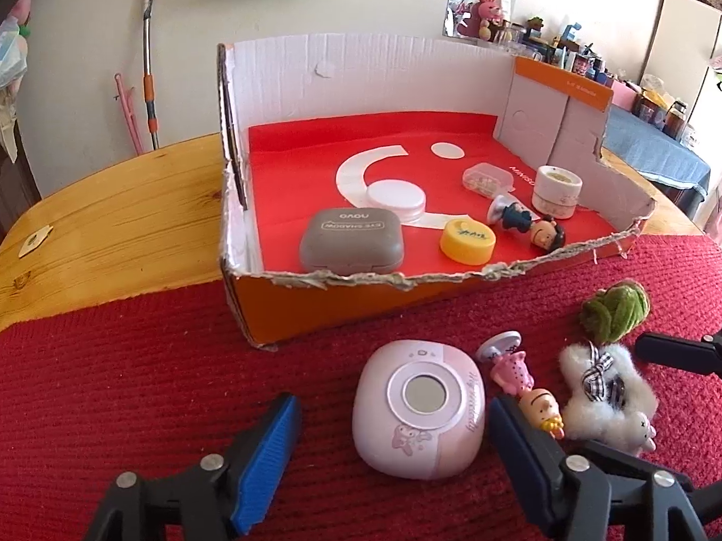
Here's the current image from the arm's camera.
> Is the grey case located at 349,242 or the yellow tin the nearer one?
The grey case.
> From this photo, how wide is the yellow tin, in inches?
1.2 in.
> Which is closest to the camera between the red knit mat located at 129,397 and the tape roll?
The red knit mat.
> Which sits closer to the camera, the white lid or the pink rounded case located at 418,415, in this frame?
The pink rounded case.
